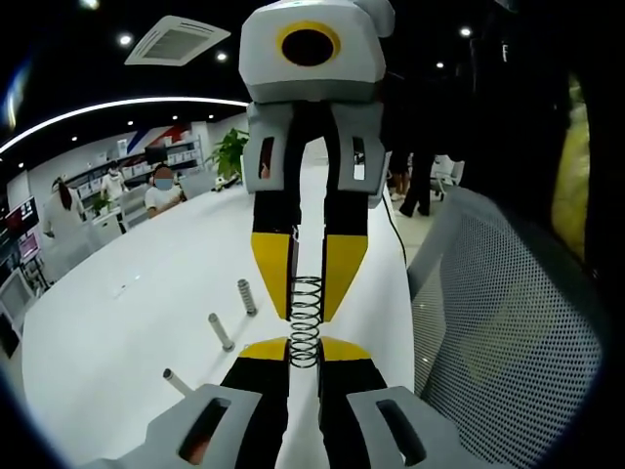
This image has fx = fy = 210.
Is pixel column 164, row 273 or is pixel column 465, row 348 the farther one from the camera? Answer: Pixel column 164, row 273
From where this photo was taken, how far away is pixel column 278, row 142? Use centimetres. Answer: 10.7 cm
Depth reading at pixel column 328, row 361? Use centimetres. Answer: 7.7 cm
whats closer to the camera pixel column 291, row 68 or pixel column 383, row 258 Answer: Pixel column 291, row 68
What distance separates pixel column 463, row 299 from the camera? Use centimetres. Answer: 18.3 cm
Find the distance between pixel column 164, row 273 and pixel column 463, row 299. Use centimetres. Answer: 55.6 cm
